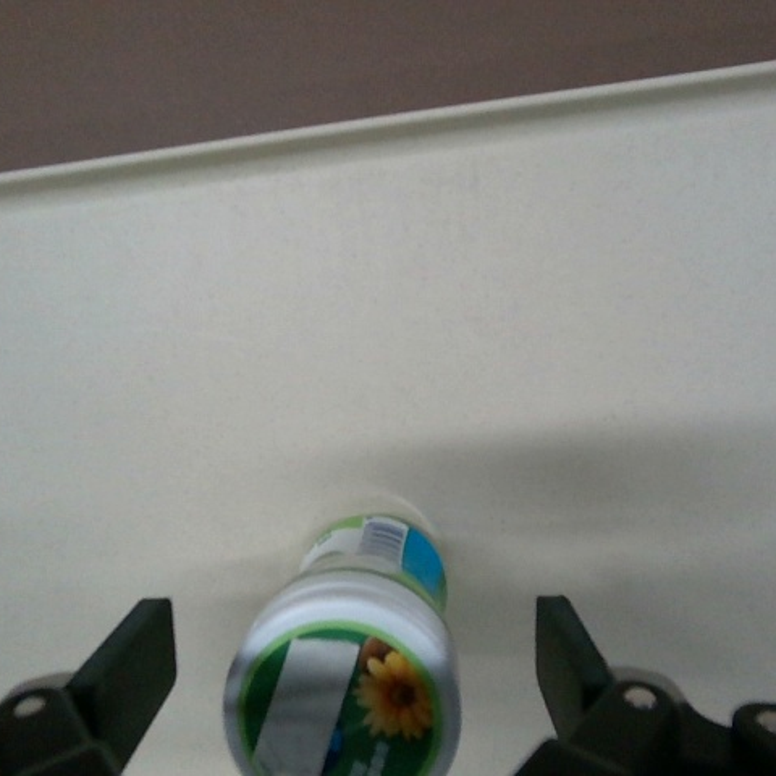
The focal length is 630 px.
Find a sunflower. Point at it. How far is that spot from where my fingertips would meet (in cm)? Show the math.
Where the fingertips would meet: pixel (358, 603), depth ≈ 15.5 cm
Sunflower: pixel (392, 691), depth ≈ 13.9 cm
Ahead = object depth − fingertip depth = 13.9 − 15.5 = -1.6 cm
Right of the fingertips ≈ 0.9 cm
Down from the fingertips ≈ 1.4 cm
Total distance = √(ahead² + right² + down²) = √((-1.6)² + 0.9² + 1.4²) = 2.3 cm
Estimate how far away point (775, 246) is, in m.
0.211
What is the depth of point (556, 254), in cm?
21.6
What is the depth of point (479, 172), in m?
0.217
